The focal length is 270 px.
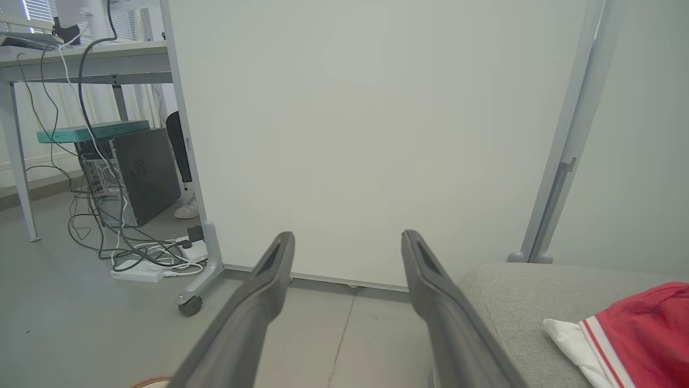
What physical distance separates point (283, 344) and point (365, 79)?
2.381 feet

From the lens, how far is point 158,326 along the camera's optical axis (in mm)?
750

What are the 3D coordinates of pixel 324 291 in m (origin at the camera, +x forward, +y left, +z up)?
(0.921, 0.061, -0.346)

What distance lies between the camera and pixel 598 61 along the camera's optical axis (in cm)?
56.2

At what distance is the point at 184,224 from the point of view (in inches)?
56.46

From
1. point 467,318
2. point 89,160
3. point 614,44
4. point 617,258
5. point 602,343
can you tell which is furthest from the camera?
point 89,160

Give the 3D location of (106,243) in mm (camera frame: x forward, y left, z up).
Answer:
(1181, 1077, -236)

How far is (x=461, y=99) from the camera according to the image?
0.630 meters

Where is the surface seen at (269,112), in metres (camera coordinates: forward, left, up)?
(0.710, 0.195, 0.213)

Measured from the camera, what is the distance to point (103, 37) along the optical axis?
73.4 cm

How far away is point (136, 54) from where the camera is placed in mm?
722

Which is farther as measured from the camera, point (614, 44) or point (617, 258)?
point (617, 258)

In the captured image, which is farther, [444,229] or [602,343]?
[444,229]

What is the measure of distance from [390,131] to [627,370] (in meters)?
0.575

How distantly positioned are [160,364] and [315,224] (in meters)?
0.523

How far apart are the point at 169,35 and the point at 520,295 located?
0.940m

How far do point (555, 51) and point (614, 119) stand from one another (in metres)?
0.218

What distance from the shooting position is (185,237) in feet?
3.998

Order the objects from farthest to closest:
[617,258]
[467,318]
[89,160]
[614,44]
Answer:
1. [89,160]
2. [617,258]
3. [614,44]
4. [467,318]

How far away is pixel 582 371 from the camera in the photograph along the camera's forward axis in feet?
0.827

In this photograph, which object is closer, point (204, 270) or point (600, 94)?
point (600, 94)

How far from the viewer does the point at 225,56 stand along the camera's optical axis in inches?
26.66

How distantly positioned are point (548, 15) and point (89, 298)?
59.34 inches
